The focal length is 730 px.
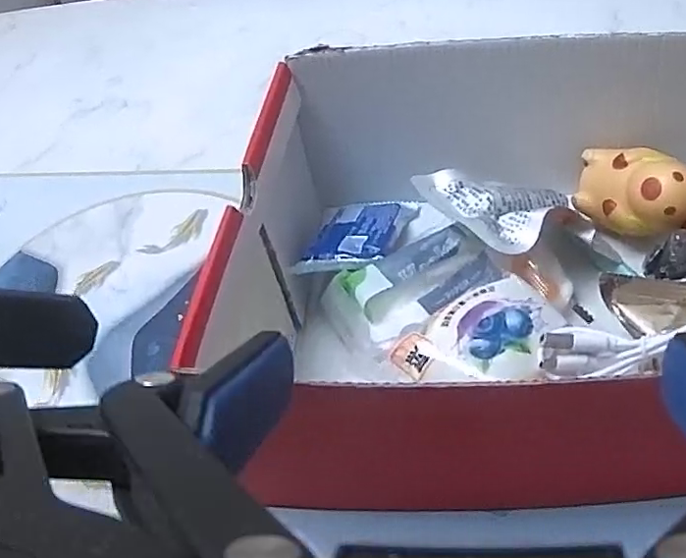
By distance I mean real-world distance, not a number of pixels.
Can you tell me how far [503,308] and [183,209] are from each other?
0.844 ft

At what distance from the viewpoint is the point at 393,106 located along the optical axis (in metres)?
0.40

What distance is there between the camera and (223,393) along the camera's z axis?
10.7cm

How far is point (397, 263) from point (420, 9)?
359mm

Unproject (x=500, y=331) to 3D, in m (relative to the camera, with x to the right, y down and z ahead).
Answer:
(0.065, 0.022, 0.300)

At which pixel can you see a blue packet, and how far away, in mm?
(356, 230), 393 mm

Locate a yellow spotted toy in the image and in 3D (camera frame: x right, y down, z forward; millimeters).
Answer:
(636, 191), at (149, -43, 349)

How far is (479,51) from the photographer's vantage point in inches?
14.32

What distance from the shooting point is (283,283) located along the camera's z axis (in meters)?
0.36

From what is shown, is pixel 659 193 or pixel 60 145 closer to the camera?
pixel 659 193

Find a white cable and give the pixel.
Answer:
(611,348)

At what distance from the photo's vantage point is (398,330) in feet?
1.11

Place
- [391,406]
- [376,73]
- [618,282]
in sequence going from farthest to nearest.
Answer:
[376,73] → [618,282] → [391,406]

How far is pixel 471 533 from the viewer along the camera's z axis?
29.9 cm

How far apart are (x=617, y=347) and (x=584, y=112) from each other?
15.9cm

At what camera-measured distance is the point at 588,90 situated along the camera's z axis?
369 mm

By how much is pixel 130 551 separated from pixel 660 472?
0.837ft

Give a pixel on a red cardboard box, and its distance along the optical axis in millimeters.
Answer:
(479, 451), 258 millimeters

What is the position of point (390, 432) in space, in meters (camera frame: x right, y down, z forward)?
(0.015, 0.054, 0.254)

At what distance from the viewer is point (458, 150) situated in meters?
0.41

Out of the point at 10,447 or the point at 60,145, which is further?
the point at 60,145

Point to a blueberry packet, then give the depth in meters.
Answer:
[484,333], 0.299 meters
